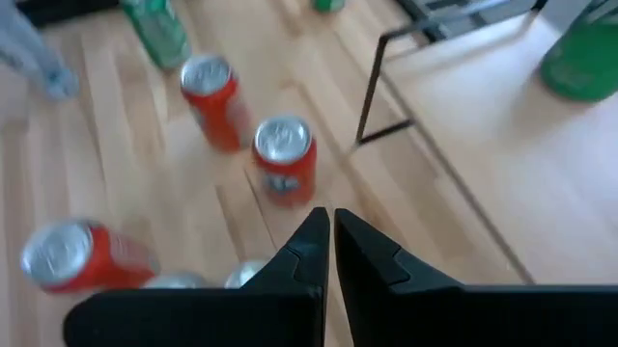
Let me know the depth of the red can at (78,256). (in cm) Leave out the unit.
25.4
Grasp planning: width of the red can at (78,256) in cm? Leave out the unit.
5.9
closer to camera: the green can at (159,27) or the orange can at (284,141)?
orange can
